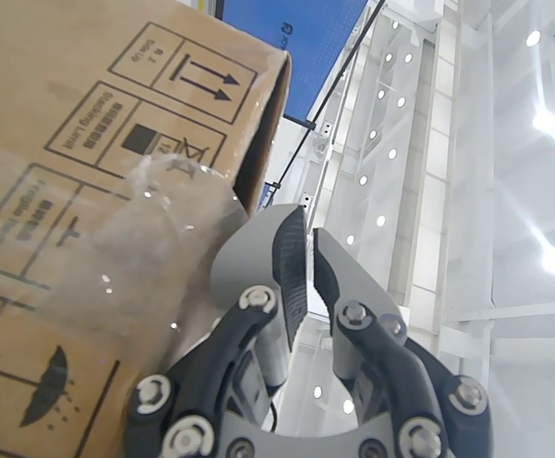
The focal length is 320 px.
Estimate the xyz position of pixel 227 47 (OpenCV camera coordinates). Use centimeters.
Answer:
(-2.3, -8.1, 14.3)

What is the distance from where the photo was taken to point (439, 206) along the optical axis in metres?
5.181

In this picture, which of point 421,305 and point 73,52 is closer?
point 73,52

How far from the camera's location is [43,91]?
0.362 ft

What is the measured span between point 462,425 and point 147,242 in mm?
96

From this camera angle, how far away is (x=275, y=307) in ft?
0.285

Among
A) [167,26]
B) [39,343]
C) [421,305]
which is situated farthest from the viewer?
[421,305]

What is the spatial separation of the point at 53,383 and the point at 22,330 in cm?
1.6

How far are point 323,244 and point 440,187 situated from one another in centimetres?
587.3

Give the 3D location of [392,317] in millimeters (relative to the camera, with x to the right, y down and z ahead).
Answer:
(32, 25, 84)

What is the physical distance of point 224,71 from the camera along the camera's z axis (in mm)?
137

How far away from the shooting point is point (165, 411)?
7.1 centimetres

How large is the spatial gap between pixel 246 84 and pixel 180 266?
0.085 meters

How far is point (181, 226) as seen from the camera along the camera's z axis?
0.346ft

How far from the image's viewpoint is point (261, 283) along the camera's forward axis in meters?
0.095

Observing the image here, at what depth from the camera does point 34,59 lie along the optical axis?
0.374 ft

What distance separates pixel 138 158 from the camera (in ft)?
0.363

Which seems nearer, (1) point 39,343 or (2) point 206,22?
(1) point 39,343

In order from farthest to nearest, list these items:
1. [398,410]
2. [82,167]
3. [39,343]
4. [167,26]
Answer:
1. [167,26]
2. [82,167]
3. [39,343]
4. [398,410]

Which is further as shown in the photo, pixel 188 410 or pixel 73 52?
pixel 73 52

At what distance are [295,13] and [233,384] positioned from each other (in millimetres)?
2619

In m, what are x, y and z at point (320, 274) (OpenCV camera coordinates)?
(0.015, 0.016, 0.111)

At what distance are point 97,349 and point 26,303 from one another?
0.022 metres
